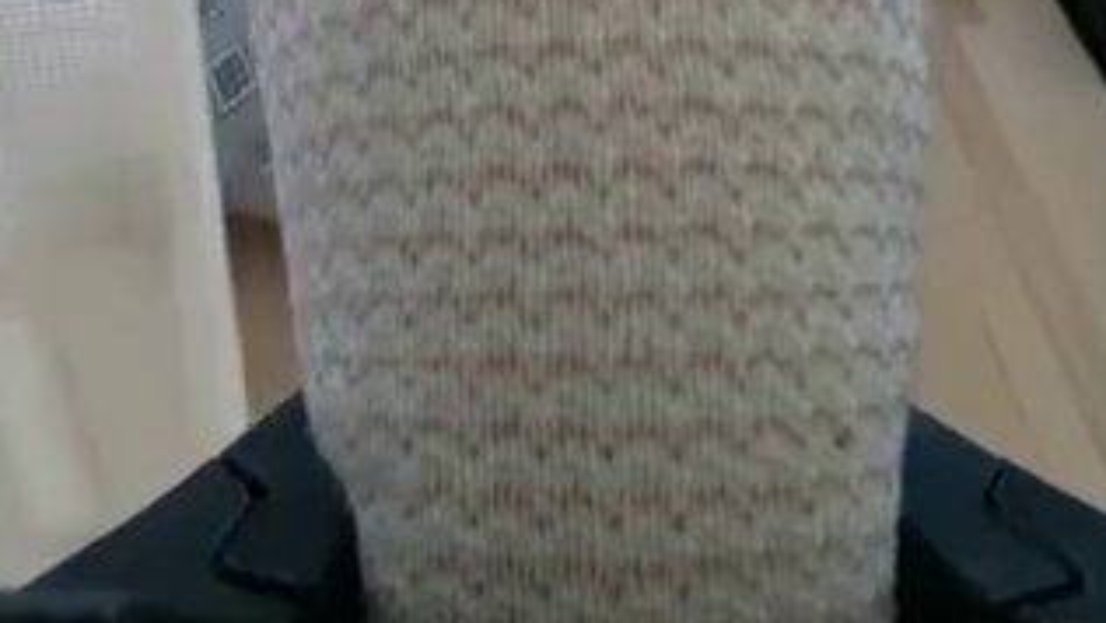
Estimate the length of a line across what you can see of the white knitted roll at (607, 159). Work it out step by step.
Physical size ≈ 4.1 cm
Edges: (276, 166), (917, 154)
Size in the image = √((917 - 276)² + (166 - 154)²) = 641 px
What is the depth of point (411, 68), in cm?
6.6
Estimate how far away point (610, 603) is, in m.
0.064
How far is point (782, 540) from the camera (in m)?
0.064
